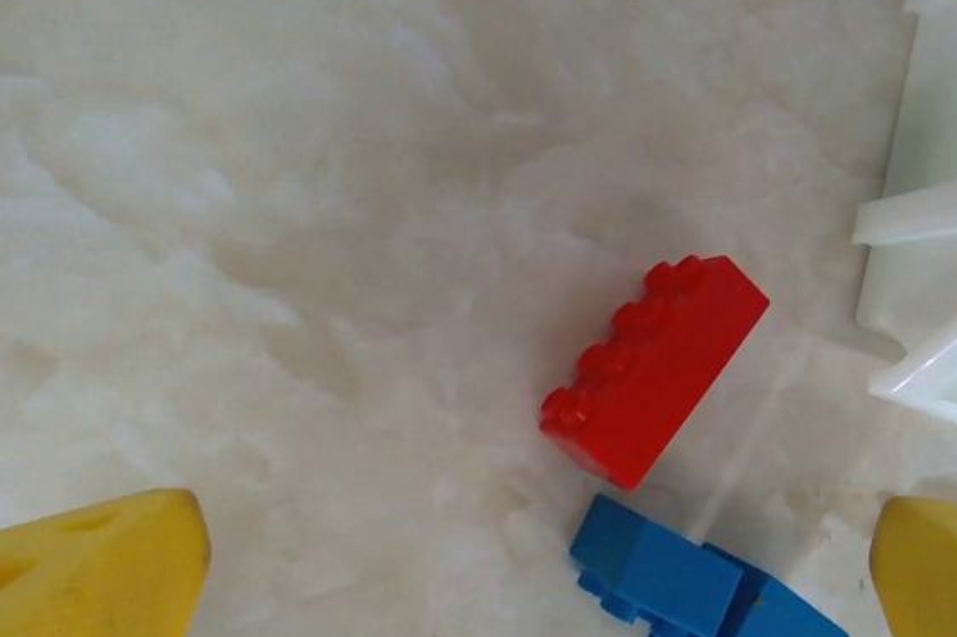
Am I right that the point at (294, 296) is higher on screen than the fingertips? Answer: Yes.
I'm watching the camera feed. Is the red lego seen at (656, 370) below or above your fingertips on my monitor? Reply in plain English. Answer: In the image, the red lego seen at (656, 370) is above the fingertips.
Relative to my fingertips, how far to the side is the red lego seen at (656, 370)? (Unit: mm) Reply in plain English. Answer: Lining my fingers up with the red lego seen at (656, 370) takes a sideways move of 29 millimetres right.
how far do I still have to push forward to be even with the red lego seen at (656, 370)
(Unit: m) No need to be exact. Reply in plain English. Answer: Along the gripper's pointing direction, the red lego seen at (656, 370) lies ahead of the fingertips by 0.07 metres.
